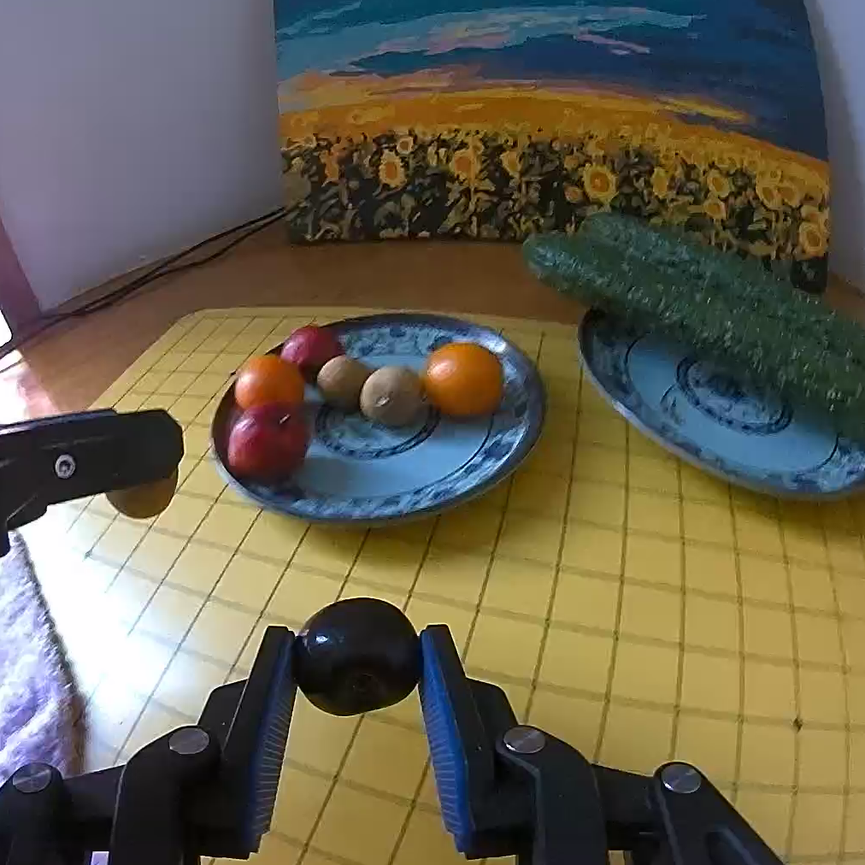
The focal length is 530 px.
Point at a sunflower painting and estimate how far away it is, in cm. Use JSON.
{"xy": [470, 84], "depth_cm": 32.0}
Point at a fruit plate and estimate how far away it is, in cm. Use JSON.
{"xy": [366, 473], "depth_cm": 21.4}
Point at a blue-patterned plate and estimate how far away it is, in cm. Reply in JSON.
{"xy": [698, 411], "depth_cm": 20.7}
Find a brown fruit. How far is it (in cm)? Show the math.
Position in the image: (390, 400)
Opposite edges: (361, 396), (421, 396)
Span in pixels = 421 - 361 = 60 px
Real span: about 2.6 cm
Depth = focal length * real span / span in pixels = 530 * 2.6 / 60 = 23.0 cm
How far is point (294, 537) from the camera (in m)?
0.20
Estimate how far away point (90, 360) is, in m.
0.36
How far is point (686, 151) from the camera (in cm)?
28.6
